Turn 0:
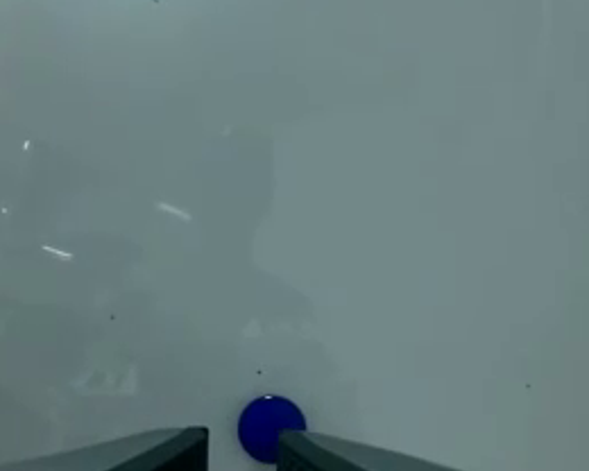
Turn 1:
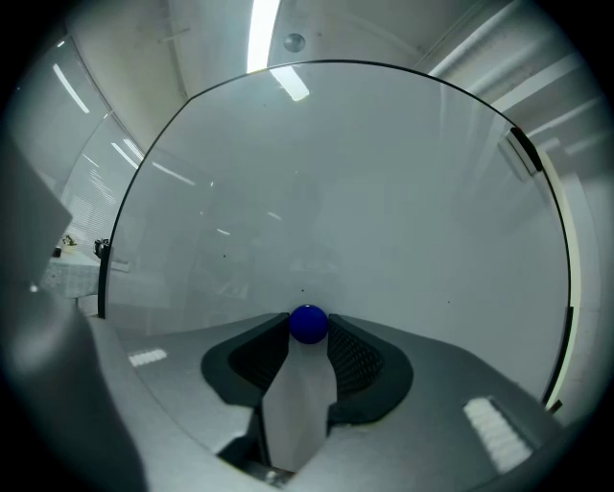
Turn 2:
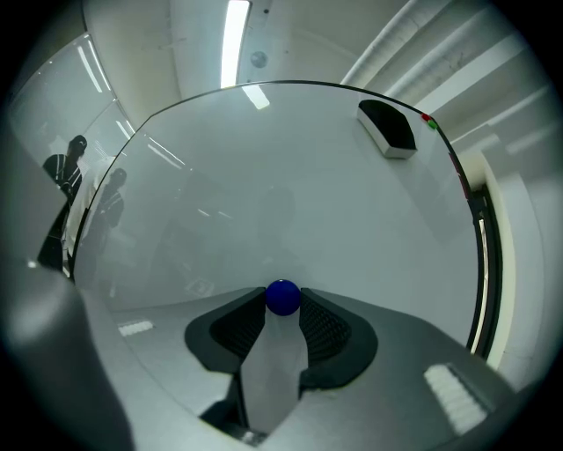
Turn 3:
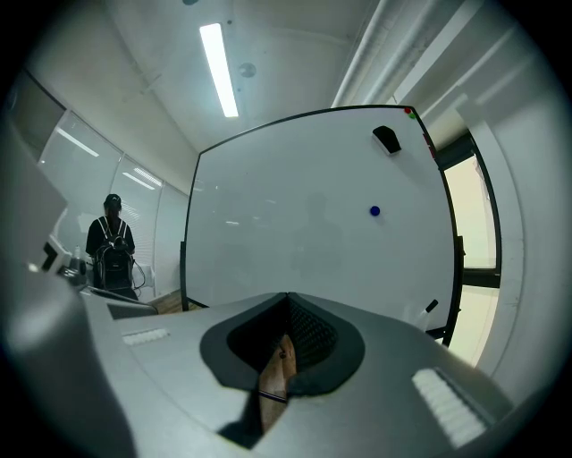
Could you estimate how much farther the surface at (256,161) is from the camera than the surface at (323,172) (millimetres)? Roughly 111 millimetres
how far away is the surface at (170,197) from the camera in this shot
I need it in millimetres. Roughly 2523 millimetres
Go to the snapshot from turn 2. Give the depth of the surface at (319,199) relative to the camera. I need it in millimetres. Roughly 135 millimetres
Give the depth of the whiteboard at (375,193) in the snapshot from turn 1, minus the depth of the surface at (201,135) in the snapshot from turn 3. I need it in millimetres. -2315 millimetres
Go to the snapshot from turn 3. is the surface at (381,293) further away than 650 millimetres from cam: No
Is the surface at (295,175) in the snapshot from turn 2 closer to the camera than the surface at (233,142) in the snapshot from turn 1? Yes
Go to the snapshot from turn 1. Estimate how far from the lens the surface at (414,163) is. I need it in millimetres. Roughly 128 millimetres
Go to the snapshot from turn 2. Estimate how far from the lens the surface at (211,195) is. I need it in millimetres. Roughly 150 millimetres
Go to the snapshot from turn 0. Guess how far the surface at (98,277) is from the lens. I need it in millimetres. Roughly 168 millimetres
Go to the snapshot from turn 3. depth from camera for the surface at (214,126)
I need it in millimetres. Roughly 2241 millimetres
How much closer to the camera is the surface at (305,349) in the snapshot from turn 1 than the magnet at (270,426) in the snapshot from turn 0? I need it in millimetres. 22 millimetres
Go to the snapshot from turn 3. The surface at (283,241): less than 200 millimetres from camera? No
